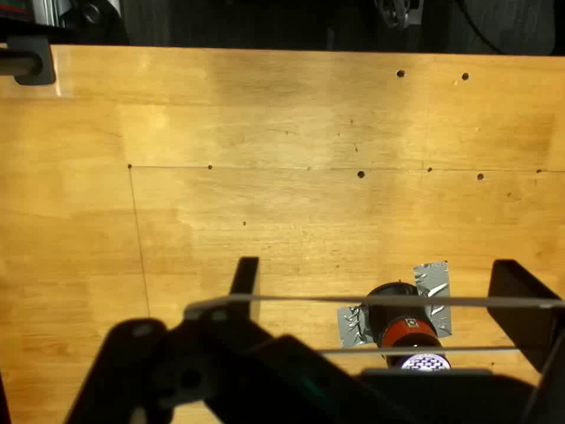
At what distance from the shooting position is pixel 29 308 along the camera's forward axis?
0.64 meters

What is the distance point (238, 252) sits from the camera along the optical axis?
0.60 meters

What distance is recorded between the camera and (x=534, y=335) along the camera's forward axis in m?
0.13

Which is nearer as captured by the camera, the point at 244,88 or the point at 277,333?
the point at 244,88

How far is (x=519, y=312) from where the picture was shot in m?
0.14

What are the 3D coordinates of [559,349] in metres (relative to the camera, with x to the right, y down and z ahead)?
(0.060, 0.030, 0.092)

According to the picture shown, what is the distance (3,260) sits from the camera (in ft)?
2.01

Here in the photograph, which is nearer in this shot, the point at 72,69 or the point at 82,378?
the point at 72,69

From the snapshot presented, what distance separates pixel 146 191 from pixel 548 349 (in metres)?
0.53

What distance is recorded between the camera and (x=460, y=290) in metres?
0.62

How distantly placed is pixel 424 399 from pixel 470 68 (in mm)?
531

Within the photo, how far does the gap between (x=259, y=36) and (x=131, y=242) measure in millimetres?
909

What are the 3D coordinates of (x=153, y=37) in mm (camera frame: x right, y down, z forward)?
(-384, -519, 1302)

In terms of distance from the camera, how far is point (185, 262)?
1.996ft

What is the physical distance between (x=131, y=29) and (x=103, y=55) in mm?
879

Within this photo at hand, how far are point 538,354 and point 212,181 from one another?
1.585ft

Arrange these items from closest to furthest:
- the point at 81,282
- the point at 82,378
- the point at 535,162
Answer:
1. the point at 535,162
2. the point at 81,282
3. the point at 82,378

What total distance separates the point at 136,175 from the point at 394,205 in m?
0.34

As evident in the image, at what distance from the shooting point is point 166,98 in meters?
0.54

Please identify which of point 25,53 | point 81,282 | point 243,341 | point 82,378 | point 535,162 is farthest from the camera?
point 82,378

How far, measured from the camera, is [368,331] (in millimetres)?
637

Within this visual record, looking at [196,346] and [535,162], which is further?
[535,162]

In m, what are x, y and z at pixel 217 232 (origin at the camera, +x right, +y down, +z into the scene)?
(-0.089, 0.028, 0.594)
